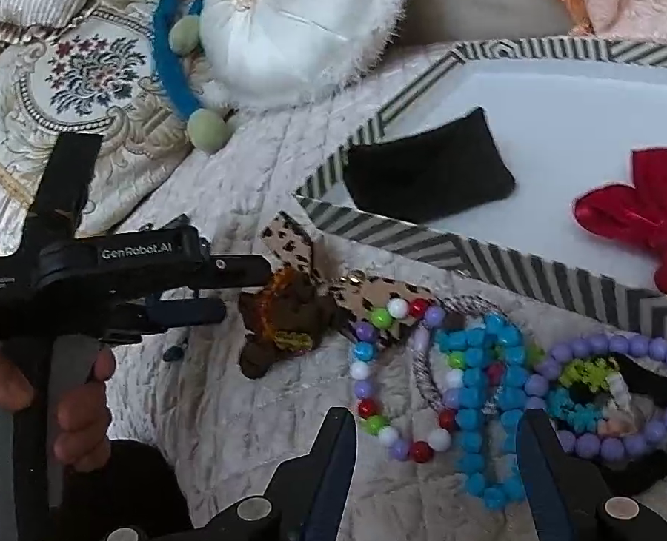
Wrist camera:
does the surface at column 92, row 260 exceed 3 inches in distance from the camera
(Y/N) Y
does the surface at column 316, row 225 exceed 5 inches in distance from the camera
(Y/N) Y
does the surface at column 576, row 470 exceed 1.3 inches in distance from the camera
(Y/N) Y
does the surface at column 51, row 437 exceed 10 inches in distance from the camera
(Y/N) N
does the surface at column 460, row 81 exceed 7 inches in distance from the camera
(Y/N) Y
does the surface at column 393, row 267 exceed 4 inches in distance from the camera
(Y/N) Y
